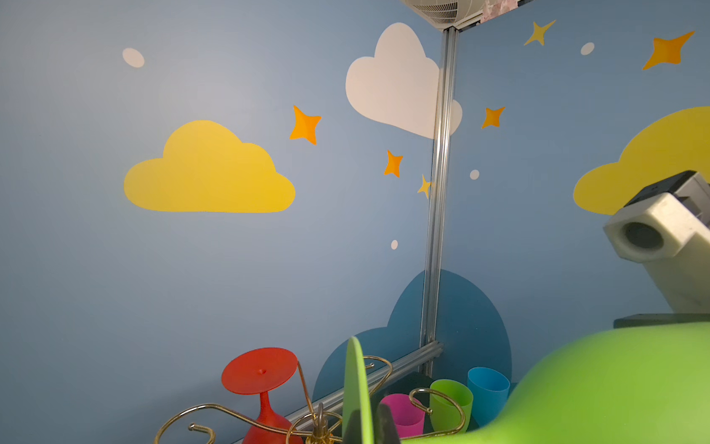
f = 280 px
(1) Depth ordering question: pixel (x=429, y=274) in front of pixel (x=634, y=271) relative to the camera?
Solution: Nope
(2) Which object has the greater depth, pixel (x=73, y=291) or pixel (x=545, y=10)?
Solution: pixel (x=545, y=10)
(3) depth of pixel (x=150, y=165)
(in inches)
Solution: 16.3
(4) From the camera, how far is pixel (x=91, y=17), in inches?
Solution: 14.7
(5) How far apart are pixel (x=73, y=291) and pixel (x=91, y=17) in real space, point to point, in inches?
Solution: 12.2
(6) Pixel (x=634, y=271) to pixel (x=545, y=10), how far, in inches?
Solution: 21.1
